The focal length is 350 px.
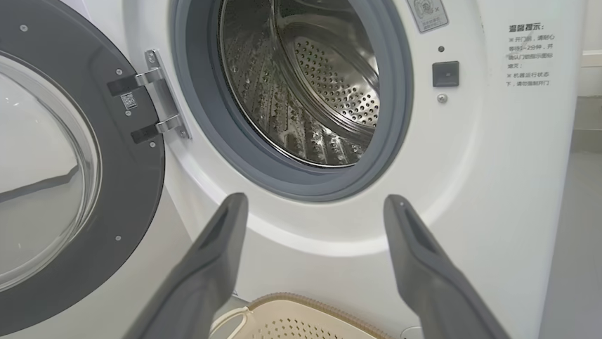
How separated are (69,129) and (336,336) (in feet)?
1.569

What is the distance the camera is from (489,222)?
33.6cm

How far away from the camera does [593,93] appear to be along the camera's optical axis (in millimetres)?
1029

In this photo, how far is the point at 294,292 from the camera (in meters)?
0.591

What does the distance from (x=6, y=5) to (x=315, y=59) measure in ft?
1.765

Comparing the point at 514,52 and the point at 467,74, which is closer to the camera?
the point at 514,52

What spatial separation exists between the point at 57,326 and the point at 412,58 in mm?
978

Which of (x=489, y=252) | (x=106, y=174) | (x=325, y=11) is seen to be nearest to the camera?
(x=489, y=252)

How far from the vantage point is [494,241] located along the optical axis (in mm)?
343

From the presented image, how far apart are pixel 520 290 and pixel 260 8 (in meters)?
0.684

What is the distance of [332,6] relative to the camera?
0.698 metres

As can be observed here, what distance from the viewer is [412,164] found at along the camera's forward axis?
0.373m

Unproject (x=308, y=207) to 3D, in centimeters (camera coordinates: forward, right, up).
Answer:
(49.9, 0.9, -5.6)

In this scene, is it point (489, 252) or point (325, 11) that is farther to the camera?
point (325, 11)

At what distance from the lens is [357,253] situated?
463 mm

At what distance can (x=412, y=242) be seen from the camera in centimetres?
8.6

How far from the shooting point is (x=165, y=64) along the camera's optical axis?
1.672 feet

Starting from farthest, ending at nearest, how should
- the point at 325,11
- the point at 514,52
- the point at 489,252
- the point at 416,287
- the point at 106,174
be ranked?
1. the point at 325,11
2. the point at 106,174
3. the point at 489,252
4. the point at 514,52
5. the point at 416,287

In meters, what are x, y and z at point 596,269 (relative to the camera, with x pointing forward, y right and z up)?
(0.627, 0.557, -0.189)

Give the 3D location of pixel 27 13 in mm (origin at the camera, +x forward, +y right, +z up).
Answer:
(403, -324, 184)

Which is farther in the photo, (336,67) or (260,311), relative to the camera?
(336,67)

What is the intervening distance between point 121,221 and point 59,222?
79 millimetres

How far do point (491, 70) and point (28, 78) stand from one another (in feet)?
1.643
